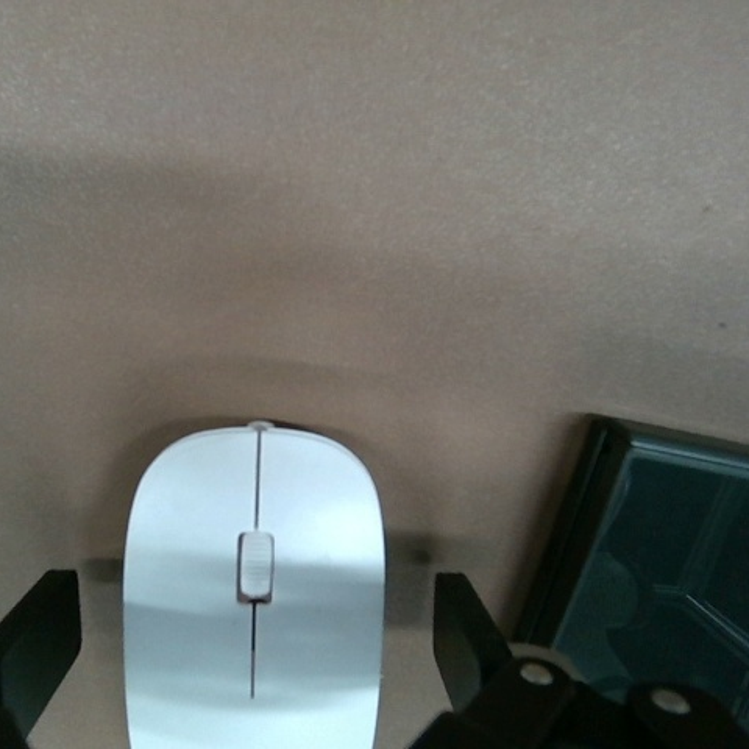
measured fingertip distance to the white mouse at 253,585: 2 inches
